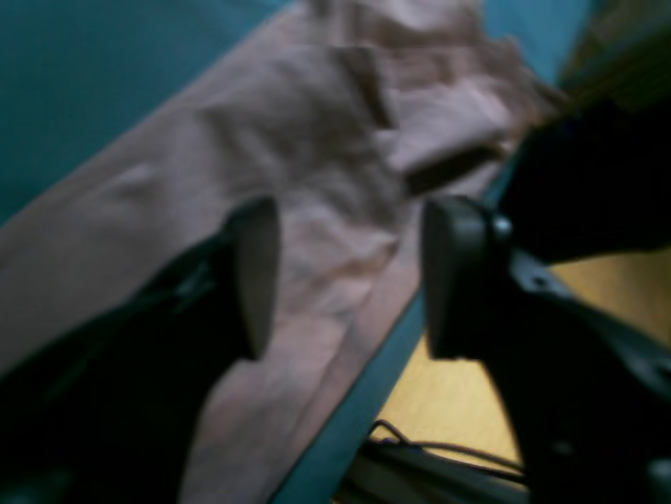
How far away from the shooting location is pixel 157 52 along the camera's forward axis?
0.19 m

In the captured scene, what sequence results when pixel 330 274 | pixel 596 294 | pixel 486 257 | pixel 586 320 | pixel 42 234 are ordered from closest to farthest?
pixel 586 320 → pixel 486 257 → pixel 42 234 → pixel 330 274 → pixel 596 294

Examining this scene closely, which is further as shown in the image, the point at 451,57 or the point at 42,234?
the point at 451,57

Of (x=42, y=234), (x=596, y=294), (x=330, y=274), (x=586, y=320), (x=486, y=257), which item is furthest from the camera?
(x=596, y=294)

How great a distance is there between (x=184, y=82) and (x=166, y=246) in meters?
0.09

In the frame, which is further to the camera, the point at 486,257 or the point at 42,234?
the point at 42,234

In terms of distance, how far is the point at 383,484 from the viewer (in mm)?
275

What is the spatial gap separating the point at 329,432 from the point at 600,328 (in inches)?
6.08

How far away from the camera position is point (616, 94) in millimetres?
627

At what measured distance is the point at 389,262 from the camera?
0.21 metres

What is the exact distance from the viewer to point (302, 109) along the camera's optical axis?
16.7 cm

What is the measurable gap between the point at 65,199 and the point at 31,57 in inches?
2.63

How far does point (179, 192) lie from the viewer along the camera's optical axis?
0.15 metres

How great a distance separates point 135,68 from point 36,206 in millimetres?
79

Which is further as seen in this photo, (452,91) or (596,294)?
(596,294)

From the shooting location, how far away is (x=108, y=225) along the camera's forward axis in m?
0.15

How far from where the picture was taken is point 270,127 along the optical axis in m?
0.17

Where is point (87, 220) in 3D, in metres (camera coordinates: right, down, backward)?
(-0.095, -0.012, -0.152)

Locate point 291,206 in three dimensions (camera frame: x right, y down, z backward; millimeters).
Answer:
(-20, -21, -176)

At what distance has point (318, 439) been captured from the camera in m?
0.18

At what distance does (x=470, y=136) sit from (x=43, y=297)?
9.13 inches

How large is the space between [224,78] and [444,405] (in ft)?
3.76

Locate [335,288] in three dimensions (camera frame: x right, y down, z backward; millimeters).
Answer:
(0, 19, -201)
